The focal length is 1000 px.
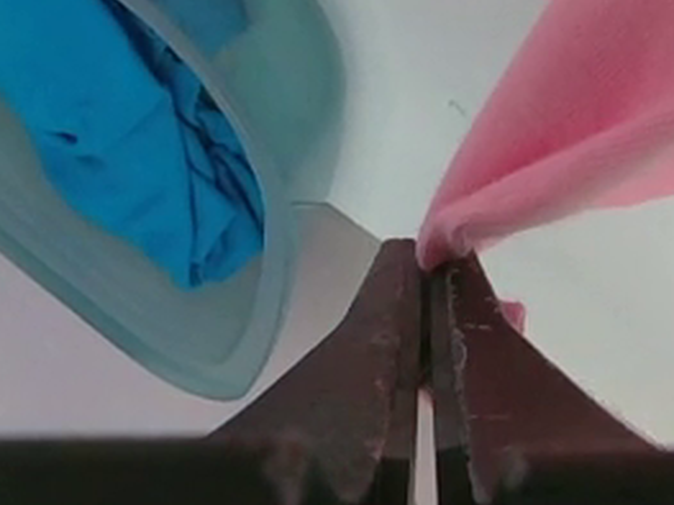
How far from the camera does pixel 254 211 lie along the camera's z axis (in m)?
0.445

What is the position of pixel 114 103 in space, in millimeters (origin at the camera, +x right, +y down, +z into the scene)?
(-90, -61, 412)

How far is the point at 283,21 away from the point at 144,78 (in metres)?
0.064

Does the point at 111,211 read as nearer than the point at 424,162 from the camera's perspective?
No

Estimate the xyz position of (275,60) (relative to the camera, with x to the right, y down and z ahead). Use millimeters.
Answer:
(-24, -75, 387)

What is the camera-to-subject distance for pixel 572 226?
35.1cm

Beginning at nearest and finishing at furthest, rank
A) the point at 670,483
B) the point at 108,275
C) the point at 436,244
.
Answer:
the point at 670,483, the point at 436,244, the point at 108,275

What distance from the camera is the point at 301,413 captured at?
86 mm

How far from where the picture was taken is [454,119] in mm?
351

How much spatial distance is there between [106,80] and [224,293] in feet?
0.396

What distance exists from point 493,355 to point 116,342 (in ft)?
1.339

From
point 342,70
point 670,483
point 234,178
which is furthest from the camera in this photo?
point 234,178

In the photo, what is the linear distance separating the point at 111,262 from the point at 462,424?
0.428 metres

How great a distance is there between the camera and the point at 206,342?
469 mm

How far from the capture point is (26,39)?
1.341 ft

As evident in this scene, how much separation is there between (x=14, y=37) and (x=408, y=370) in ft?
1.182

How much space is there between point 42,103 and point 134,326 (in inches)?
4.47

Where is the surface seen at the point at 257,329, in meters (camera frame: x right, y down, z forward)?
(-0.029, 0.028, 0.383)

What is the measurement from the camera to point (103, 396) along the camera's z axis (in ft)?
1.574

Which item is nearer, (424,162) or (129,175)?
(424,162)

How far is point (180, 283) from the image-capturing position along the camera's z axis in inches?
18.83

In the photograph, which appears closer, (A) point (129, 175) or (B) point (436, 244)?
(B) point (436, 244)

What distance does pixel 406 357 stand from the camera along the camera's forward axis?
0.327 ft
